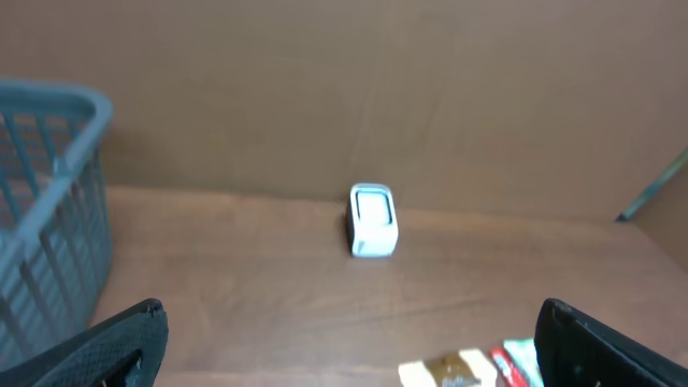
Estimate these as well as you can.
**camera to point (304,209) longer than camera to point (338,353)? Write 1 for yes and 0 for no.**
1

**What's the camera depth reading for point (214,168), in cm?**
72.4cm

**What's the camera's distance to point (332,275), in cm?**
64.5cm

**I'd like to know the distance between point (58,241) and point (338,353). I need it in cm.**
38.8cm

**Which would the camera see as farther away: point (538,122) or point (246,287)?**
Point (538,122)

**What depth does the camera see point (58,241) at, in cm?**
34.7cm

